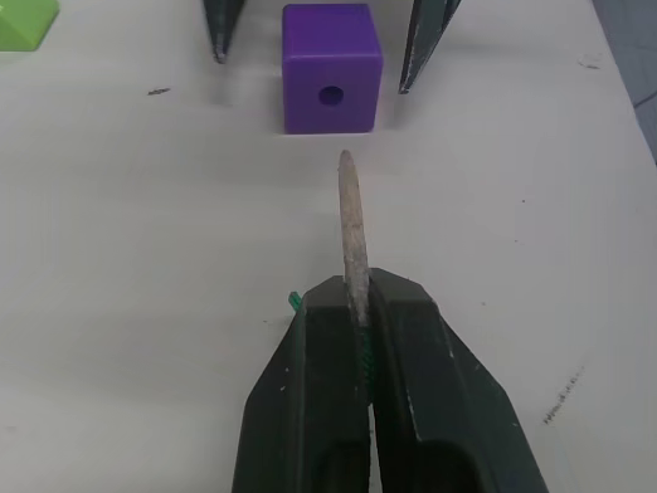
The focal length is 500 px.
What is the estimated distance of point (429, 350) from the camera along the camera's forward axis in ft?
0.230

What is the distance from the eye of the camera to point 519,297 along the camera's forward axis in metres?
0.128

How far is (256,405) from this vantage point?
6.7 cm

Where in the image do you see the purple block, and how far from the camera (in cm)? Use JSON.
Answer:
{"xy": [331, 67], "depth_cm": 13.9}

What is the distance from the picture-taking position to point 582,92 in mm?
176

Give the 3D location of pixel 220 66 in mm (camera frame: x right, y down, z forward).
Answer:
(-39, -65, 177)

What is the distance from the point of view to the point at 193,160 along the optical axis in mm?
151

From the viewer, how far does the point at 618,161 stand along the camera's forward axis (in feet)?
0.518

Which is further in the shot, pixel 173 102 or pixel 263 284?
pixel 173 102

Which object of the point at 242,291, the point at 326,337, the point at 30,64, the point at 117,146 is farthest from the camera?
the point at 30,64

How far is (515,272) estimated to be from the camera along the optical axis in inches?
5.19

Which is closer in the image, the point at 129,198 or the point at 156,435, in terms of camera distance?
the point at 156,435

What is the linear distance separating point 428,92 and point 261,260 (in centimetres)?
8.8

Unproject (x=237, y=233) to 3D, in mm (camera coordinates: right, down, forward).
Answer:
(-25, -4, 135)

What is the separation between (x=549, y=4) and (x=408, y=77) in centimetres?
10.3

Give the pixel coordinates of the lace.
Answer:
(350, 227)

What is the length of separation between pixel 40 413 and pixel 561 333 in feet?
0.402

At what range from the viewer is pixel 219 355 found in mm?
115

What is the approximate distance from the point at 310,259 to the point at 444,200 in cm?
4.4
